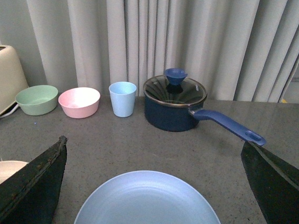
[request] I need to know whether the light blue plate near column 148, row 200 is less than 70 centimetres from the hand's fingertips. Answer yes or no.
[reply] Yes
